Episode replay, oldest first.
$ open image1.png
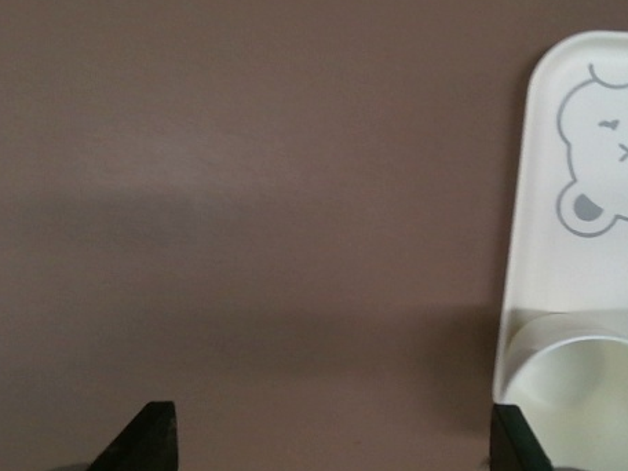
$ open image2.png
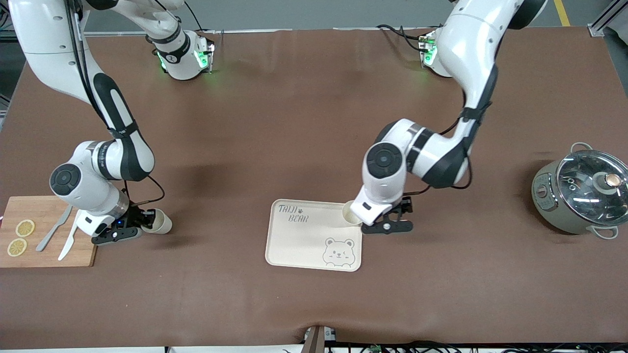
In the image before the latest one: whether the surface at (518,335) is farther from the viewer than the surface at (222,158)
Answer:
No
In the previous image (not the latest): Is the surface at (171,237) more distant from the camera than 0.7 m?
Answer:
No
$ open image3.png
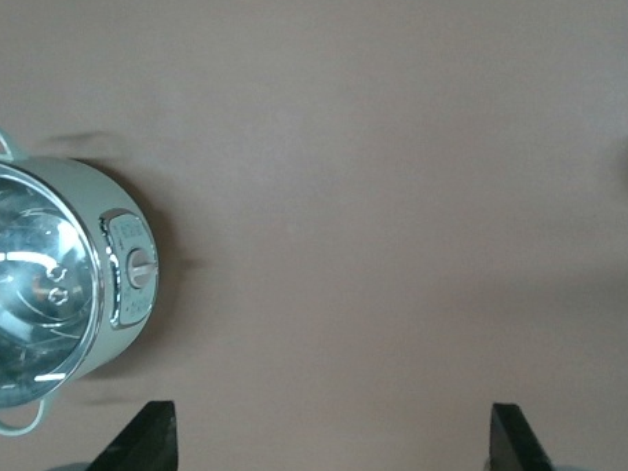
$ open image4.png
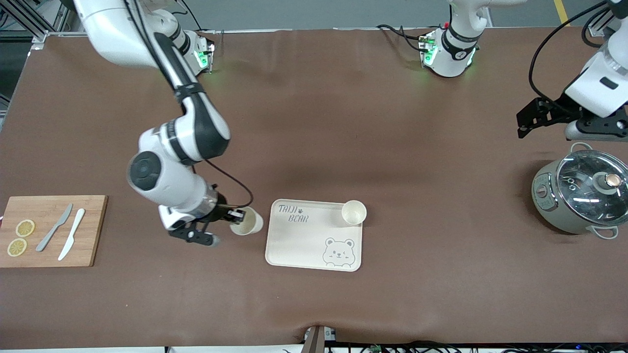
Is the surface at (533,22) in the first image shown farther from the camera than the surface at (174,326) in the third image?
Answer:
No
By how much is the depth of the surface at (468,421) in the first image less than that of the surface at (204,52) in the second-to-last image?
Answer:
0.317 m
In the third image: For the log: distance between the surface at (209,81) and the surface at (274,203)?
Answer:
Approximately 0.156 m
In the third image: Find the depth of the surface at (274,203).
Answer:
Approximately 0.621 m
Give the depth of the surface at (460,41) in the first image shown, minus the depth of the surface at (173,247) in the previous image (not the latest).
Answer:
-0.363 m
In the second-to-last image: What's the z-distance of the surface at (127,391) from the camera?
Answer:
Approximately 0.673 m
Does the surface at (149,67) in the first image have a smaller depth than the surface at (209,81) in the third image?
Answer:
Yes
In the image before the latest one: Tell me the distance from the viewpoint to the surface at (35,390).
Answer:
Approximately 0.545 m
